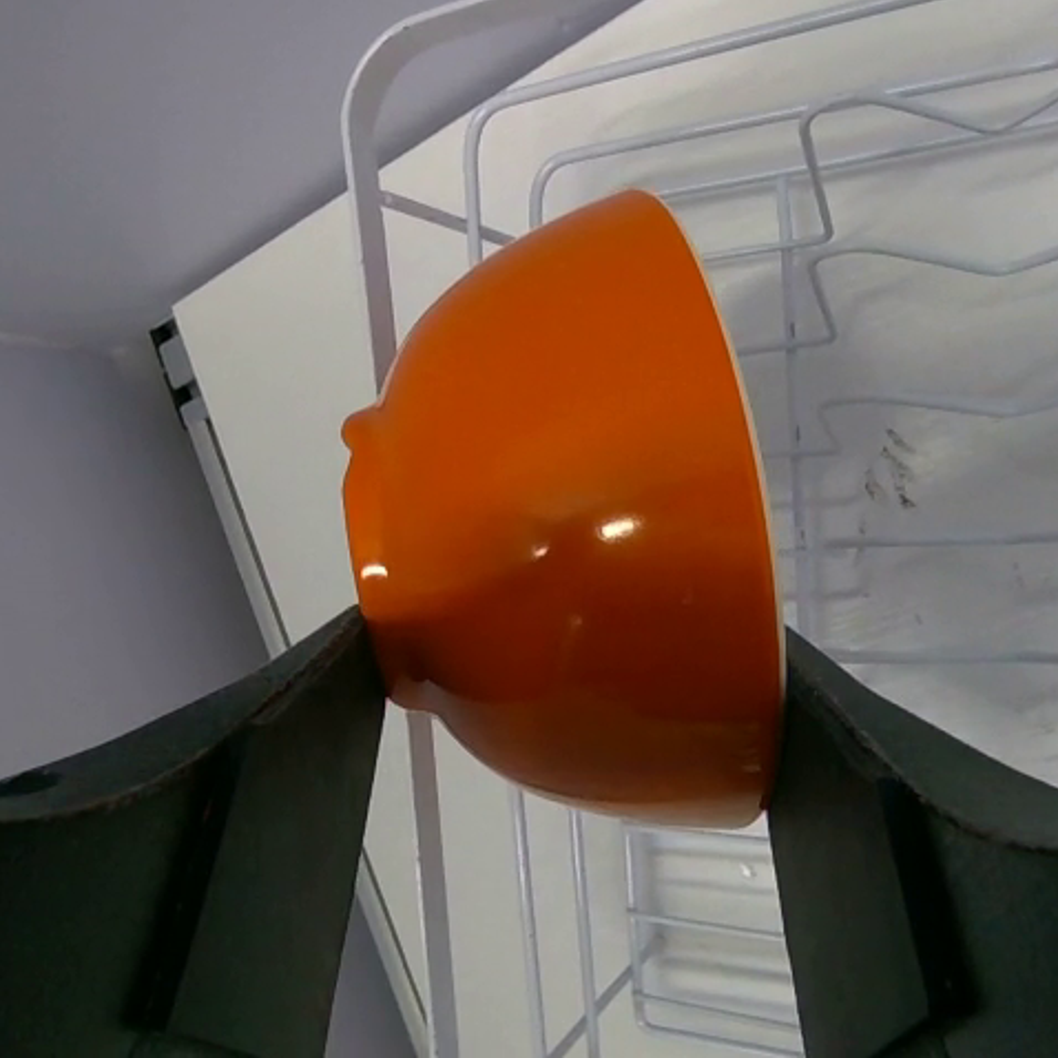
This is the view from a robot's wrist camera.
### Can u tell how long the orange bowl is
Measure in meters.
0.086

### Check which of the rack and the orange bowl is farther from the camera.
rack

